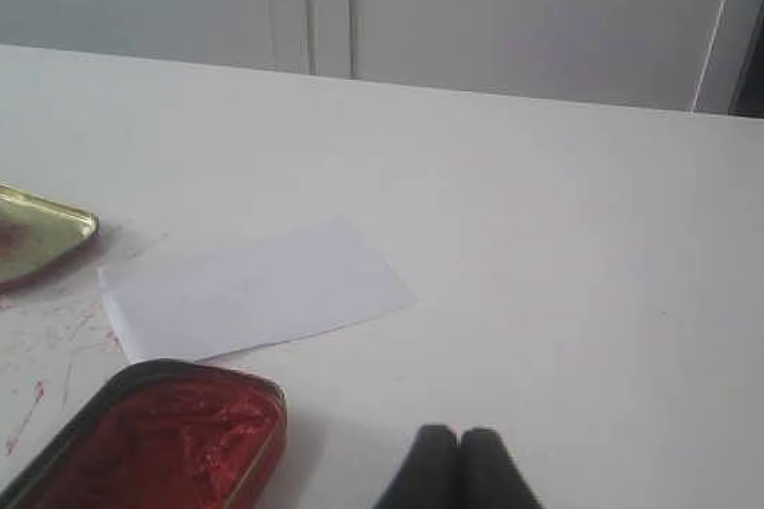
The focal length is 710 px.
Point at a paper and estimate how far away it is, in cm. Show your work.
Position in the image: (313, 280)
Opposite edges: (111, 320), (387, 267)
Span in pixels = √((387 - 111)² + (320 - 267)²) = 281 px
Real span ≈ 15.6 cm
Distance from the camera = focal length × real span / span in pixels = 710 × 15.6 / 281 = 39.4 cm
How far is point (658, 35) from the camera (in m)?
0.996
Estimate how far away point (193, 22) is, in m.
1.056
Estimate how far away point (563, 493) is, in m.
0.311
